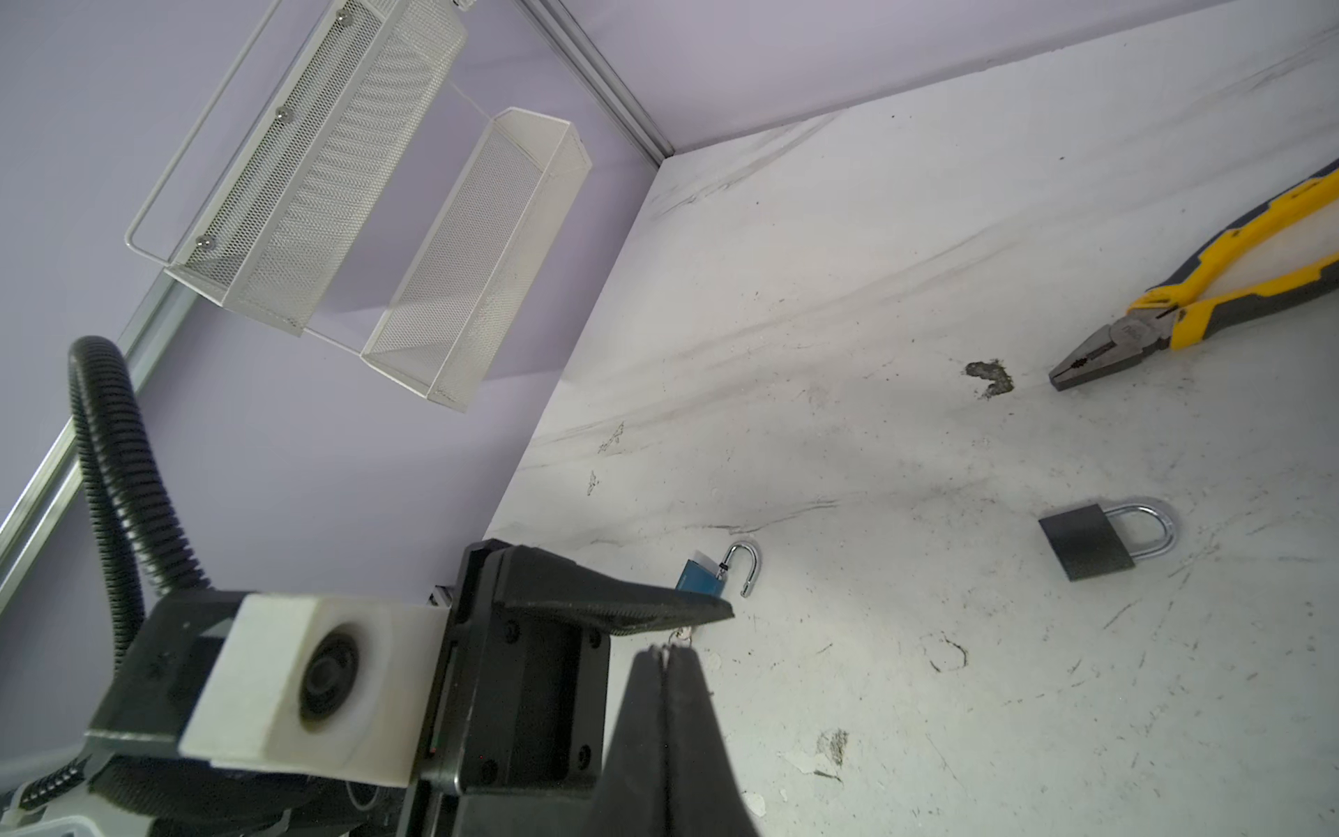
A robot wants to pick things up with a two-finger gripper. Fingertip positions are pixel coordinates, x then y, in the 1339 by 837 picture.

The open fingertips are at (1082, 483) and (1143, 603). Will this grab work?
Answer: Yes

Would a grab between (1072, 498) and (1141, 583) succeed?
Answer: Yes

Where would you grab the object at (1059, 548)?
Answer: [[1079, 489], [1143, 594]]

